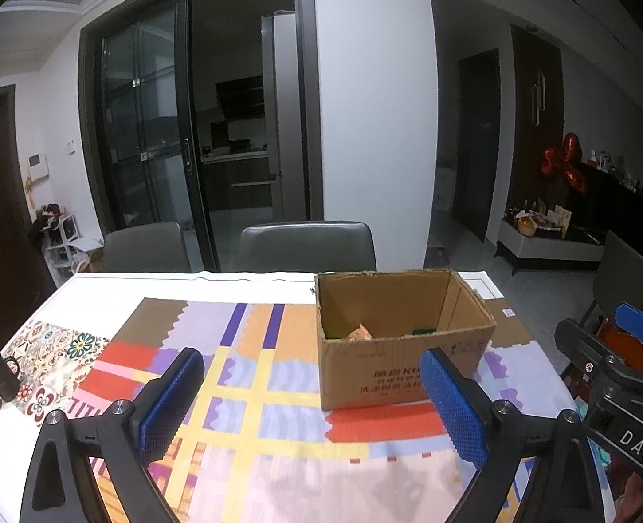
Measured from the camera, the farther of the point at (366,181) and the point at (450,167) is the point at (450,167).
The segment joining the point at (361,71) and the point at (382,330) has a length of 1.205 m.
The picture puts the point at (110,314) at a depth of 0.559 m.
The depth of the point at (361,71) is 1.078 m.
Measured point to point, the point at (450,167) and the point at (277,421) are 3.700 m apart.
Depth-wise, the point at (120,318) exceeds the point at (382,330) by 0.073 m.
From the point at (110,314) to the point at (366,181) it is 1.251 m.
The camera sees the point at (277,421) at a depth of 0.349 m.
